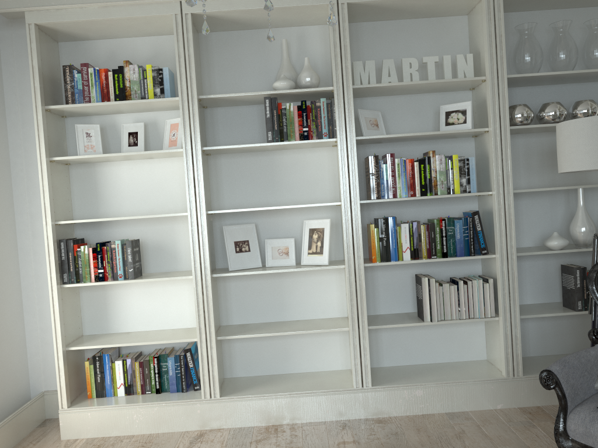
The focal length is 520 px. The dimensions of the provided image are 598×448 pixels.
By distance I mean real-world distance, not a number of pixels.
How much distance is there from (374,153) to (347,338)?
1.31m

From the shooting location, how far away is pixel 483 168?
351 centimetres

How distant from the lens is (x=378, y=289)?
3670 mm

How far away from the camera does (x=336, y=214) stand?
3.65 meters

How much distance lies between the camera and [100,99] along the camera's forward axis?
3396 mm

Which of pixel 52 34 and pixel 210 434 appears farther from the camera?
pixel 52 34

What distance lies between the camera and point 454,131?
10.8ft

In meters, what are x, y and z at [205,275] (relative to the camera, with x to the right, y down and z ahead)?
(-0.59, 0.33, 3.28)

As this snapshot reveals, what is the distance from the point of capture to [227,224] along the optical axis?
3645 millimetres

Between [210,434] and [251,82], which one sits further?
[251,82]

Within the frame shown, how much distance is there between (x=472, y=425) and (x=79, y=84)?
3.28 meters

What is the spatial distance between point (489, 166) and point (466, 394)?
1.48m

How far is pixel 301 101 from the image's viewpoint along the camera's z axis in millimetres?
3292

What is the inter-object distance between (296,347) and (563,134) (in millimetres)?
2172

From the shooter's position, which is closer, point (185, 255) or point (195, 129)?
point (195, 129)

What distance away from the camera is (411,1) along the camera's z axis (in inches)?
129

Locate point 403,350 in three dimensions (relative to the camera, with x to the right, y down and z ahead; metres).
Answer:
(0.74, 0.90, 3.69)

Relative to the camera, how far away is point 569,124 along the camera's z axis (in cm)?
272

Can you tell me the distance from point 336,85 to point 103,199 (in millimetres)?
1793

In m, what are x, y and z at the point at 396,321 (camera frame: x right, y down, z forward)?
(0.65, 0.65, 3.44)

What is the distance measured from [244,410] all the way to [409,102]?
2352mm
